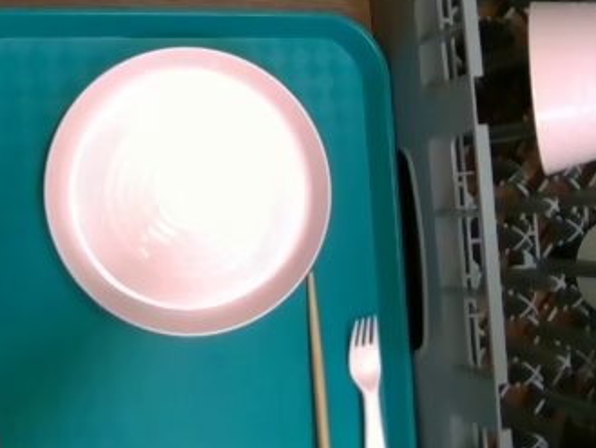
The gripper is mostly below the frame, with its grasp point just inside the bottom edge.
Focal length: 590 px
Q: how far are the fingertips from the thin wooden stick at pixel [319, 409], in centimetres?

34 centimeters

Relative to the hand, does the white fork at pixel [370, 418] fall on the left or right?

right

